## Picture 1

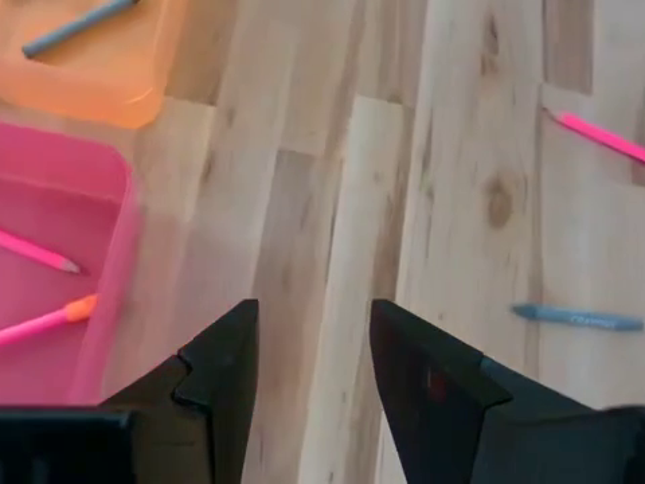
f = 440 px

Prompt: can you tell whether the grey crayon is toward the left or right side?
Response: left

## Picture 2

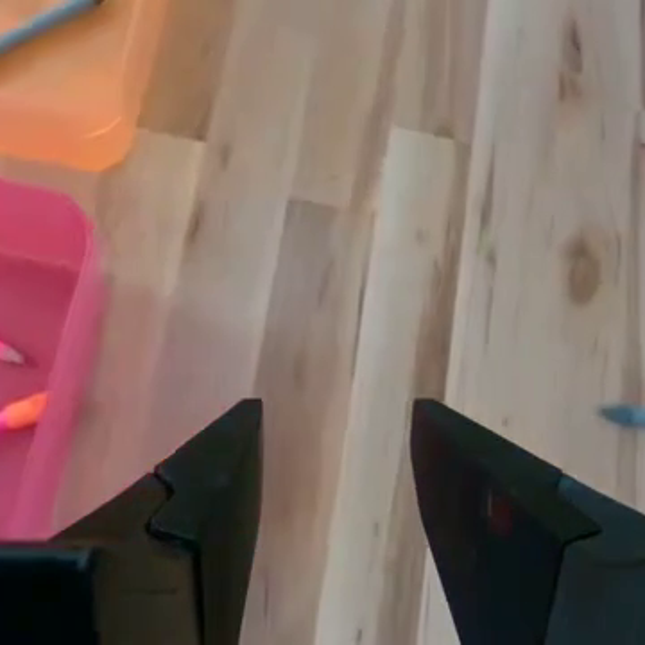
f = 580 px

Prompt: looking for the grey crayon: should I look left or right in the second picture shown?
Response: left

